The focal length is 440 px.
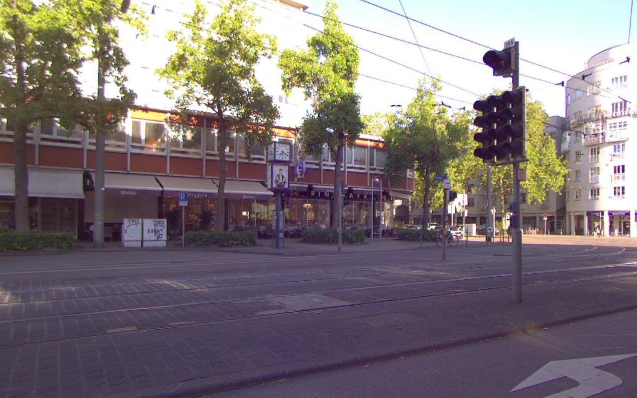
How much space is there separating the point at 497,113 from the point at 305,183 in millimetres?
26055

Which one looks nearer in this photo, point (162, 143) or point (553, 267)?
point (553, 267)

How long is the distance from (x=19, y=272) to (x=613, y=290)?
1423 centimetres

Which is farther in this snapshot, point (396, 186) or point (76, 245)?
point (396, 186)

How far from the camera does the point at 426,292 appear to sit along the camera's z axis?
26.6 feet

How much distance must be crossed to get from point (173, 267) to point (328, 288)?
20.6ft

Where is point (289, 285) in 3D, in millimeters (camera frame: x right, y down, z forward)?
(-571, 1688, 8783)

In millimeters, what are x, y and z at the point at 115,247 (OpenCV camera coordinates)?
(-9573, 2198, 20804)

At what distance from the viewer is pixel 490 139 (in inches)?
295

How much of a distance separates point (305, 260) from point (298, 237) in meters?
13.1

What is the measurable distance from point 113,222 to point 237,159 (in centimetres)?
862

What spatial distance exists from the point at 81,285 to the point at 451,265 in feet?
32.0

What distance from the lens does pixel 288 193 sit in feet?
111

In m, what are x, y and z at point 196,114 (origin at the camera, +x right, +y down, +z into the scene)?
(-7.84, -5.18, 28.49)

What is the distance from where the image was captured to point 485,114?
7.46 metres

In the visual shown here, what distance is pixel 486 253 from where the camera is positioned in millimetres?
18929

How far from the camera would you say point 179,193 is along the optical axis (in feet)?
75.5

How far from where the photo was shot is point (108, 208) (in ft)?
89.7

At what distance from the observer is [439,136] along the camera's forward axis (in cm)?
3465

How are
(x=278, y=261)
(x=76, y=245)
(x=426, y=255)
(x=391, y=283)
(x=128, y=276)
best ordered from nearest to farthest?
(x=391, y=283) → (x=128, y=276) → (x=278, y=261) → (x=426, y=255) → (x=76, y=245)

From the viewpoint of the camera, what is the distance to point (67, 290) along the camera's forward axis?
26.7ft

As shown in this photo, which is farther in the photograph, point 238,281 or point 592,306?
point 238,281

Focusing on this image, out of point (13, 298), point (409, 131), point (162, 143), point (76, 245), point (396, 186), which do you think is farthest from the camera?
point (396, 186)
